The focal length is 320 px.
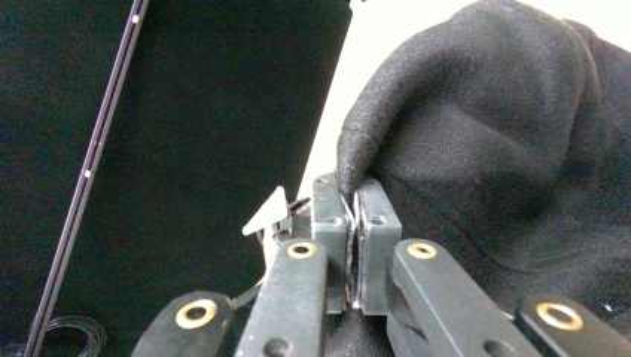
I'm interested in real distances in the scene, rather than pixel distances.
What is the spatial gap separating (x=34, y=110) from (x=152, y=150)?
0.358m

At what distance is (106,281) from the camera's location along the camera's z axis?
1.263 meters

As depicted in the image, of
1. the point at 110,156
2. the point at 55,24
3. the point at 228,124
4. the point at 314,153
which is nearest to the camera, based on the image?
the point at 314,153

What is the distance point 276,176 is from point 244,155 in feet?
0.584

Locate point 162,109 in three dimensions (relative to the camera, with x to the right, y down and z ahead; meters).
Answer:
(-0.568, -0.258, 1.205)

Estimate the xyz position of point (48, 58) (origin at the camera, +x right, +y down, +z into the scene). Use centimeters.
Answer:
(-83.6, -37.5, 100.8)

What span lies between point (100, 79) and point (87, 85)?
0.148 ft

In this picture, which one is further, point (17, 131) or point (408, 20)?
point (17, 131)

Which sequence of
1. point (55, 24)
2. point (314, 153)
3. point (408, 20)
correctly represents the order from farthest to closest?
1. point (55, 24)
2. point (314, 153)
3. point (408, 20)

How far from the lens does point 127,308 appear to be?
1.327 meters

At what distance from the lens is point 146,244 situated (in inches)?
51.14

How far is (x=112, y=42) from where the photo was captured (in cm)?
107.2

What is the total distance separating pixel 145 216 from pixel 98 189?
7.44 inches

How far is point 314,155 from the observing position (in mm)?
772

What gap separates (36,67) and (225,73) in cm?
58.8

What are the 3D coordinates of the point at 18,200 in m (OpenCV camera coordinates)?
(-0.974, 0.072, 1.056)

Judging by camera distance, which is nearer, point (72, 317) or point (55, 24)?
point (55, 24)

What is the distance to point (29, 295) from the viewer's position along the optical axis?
1.133 m

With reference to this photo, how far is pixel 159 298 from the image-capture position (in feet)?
4.529

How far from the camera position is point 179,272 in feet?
4.564

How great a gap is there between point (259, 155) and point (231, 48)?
44.9 centimetres

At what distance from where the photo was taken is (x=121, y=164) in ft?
3.883
